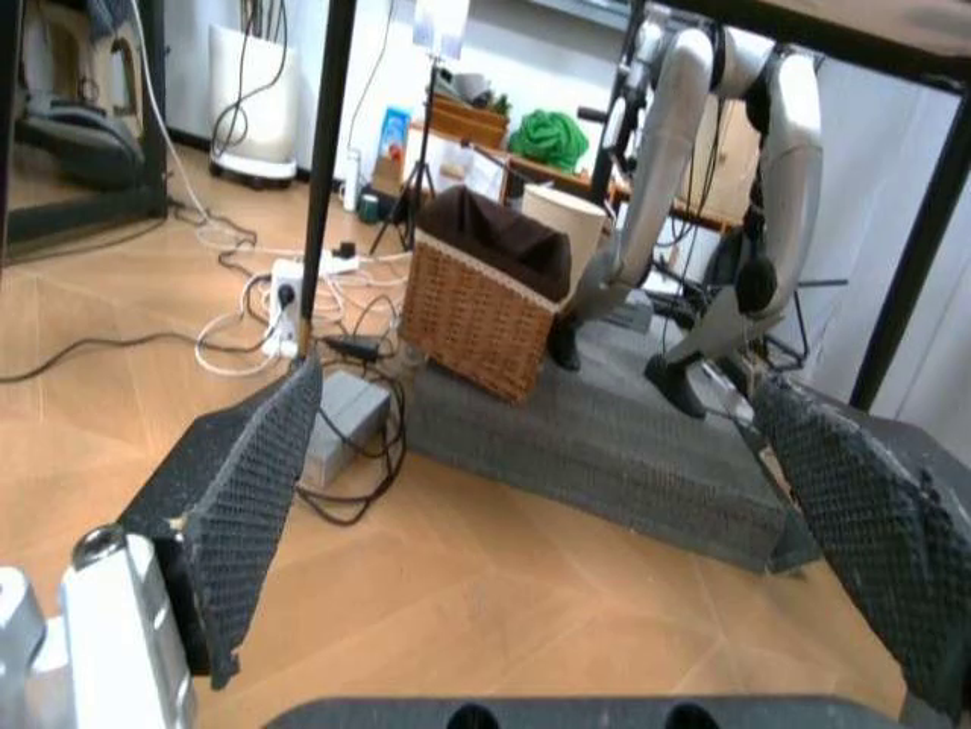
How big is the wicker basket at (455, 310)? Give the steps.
Physical size ≈ 29.3 cm
Edges: (408, 286), (542, 356)
Size in pixels = sqrt((542 - 408)^2 + (356 - 286)^2) = 151 px
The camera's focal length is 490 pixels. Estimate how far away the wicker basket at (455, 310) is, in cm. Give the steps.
Depth = focal length * physical size / size in pixels = 490 * 29.3 / 151 = 95.1 cm
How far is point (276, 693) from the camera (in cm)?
58.4
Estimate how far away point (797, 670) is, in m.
0.816
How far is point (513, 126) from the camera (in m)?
2.551
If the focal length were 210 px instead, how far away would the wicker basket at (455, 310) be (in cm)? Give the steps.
Depth = focal length * physical size / size in pixels = 210 * 29.3 / 151 = 40.7 cm
